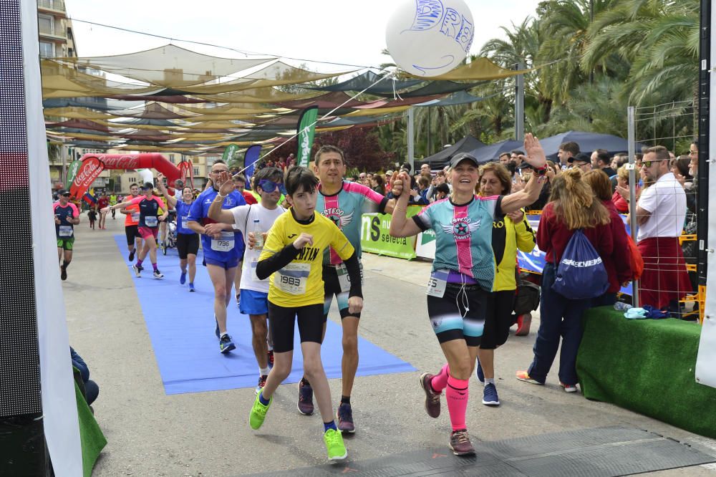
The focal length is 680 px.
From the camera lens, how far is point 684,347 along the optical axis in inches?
183

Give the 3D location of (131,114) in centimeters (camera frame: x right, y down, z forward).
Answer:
(-653, -358, 1948)

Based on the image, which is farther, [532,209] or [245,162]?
[245,162]

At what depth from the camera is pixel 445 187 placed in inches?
441

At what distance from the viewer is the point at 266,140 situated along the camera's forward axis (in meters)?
30.8

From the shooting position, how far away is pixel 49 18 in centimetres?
7962

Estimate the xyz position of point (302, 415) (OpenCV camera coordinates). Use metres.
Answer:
(-0.42, 1.36, 5.17)

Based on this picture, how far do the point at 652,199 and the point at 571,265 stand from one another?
200cm

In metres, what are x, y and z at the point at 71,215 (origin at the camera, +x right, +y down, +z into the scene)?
(-5.86, -0.48, 13.86)

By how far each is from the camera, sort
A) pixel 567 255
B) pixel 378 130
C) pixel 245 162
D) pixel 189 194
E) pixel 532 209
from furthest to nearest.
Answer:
pixel 378 130 > pixel 245 162 > pixel 189 194 > pixel 532 209 > pixel 567 255

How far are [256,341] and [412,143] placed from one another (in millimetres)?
20770

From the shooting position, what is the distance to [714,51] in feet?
13.0

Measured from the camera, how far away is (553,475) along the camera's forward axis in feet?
13.0

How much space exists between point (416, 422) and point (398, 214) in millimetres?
1560

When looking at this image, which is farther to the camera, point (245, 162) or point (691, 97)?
point (245, 162)

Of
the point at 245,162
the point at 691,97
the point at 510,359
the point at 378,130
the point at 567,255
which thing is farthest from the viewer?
the point at 378,130

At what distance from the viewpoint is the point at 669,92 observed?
18312 mm

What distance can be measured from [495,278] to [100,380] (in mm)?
3663

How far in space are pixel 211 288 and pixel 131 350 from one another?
4932 mm

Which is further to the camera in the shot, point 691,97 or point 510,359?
point 691,97

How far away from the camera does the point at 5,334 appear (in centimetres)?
275

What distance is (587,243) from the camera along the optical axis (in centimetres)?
547

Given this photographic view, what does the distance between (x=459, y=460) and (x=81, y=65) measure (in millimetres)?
11576
